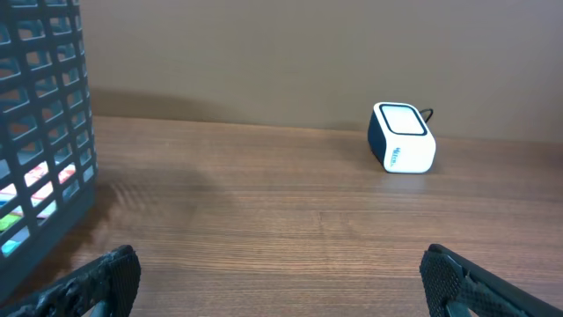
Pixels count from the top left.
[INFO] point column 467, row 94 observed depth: 61 cm
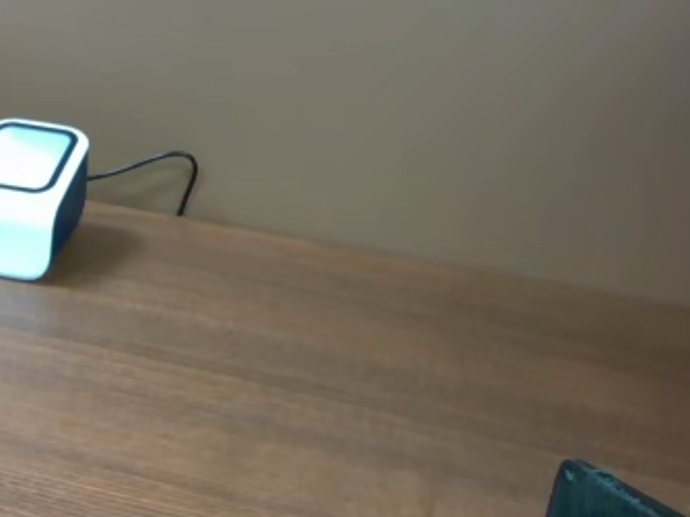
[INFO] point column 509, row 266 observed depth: 65 cm
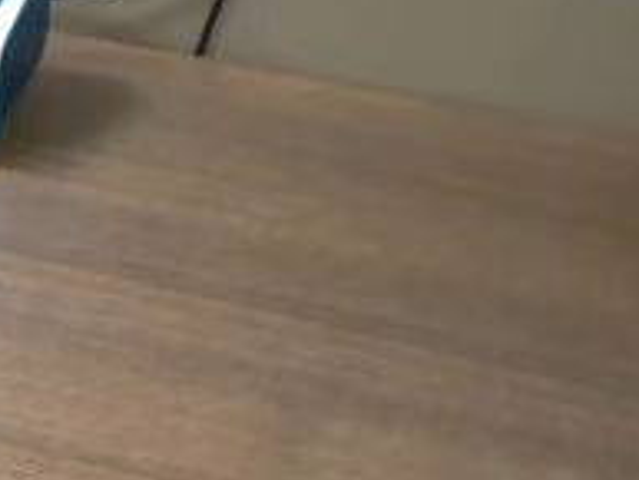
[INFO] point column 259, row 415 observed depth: 38 cm
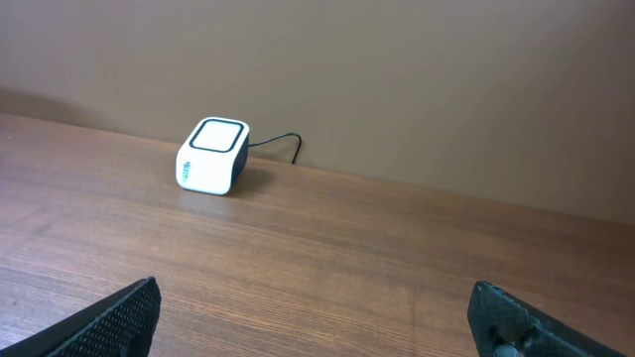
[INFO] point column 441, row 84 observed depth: 54 cm
